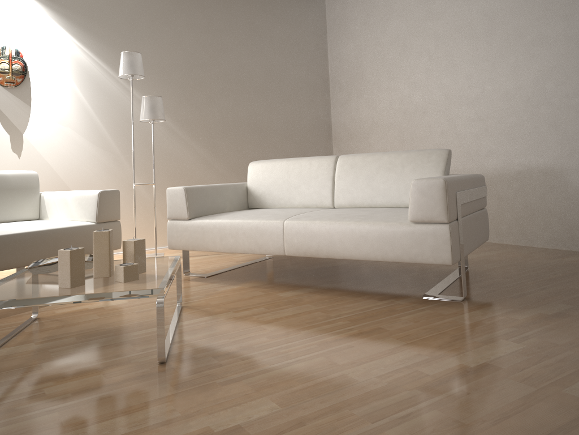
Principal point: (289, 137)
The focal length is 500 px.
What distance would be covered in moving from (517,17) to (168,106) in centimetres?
311

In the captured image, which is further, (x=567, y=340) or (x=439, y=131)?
(x=439, y=131)

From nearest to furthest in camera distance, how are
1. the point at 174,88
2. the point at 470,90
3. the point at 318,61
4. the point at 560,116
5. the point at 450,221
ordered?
1. the point at 450,221
2. the point at 560,116
3. the point at 470,90
4. the point at 174,88
5. the point at 318,61

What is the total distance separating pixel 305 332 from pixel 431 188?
847 mm

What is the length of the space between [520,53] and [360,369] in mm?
3061

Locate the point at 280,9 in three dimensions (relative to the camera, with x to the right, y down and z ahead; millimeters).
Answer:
(-98, -1427, 5521)

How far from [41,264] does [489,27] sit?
3.61 metres

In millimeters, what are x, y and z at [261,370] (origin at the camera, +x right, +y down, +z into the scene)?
(-90, 748, 1596)

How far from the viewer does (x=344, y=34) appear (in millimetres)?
5584

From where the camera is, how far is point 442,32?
444 centimetres

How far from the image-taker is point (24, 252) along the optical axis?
2.71 meters

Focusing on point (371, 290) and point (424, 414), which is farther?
point (371, 290)

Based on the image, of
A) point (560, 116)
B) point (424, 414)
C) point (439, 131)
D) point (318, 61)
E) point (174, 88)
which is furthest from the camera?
point (318, 61)

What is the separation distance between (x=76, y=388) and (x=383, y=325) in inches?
44.8

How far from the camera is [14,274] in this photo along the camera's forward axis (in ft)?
6.96

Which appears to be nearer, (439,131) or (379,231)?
(379,231)

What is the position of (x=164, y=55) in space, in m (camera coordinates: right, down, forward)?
(-1.20, -0.79, 4.74)

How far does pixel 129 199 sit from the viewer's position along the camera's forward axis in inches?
175

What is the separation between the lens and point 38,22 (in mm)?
4162

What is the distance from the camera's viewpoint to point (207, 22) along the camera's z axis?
5.02 m

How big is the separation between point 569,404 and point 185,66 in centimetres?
421

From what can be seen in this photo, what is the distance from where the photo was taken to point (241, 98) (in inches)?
203

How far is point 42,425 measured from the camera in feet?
4.27
